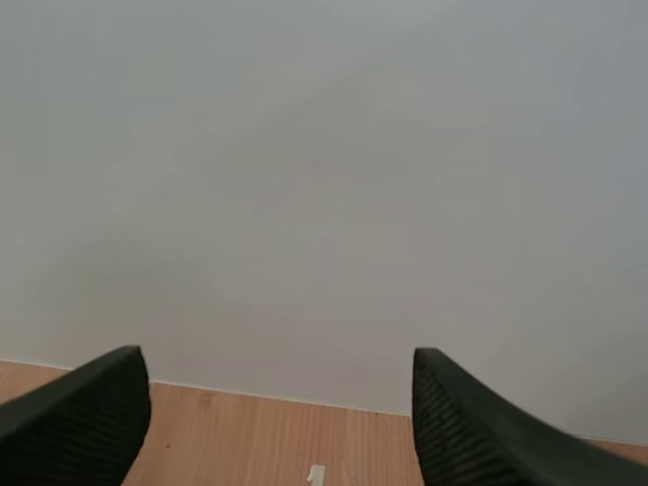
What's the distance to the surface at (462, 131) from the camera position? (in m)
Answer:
It's about 0.264 metres away.
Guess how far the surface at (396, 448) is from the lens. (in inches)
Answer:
Close to 16.5 inches.
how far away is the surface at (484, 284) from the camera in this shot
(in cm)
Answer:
Estimated at 33.4 centimetres.
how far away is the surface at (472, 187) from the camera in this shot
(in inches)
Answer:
The surface at (472, 187) sits about 11.3 inches away.
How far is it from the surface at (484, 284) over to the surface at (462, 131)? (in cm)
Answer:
Roughly 12.1 centimetres in a straight line.
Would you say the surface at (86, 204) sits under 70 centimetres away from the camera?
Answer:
Yes.
